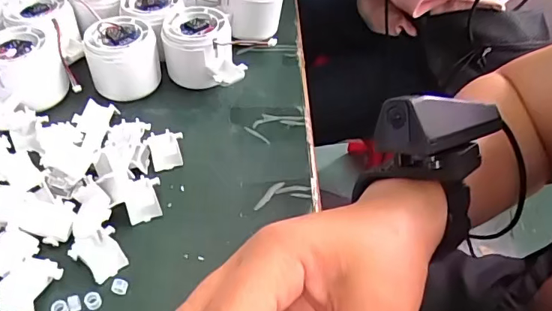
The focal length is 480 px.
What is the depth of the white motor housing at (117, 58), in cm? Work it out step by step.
Opposite edges: (122, 16), (122, 102)
Real span: about 7.3 cm
Span in pixels = 102 - 16 = 86 px
Distance = focal length * real span / span in pixels = 480 * 7.3 / 86 = 40.7 cm
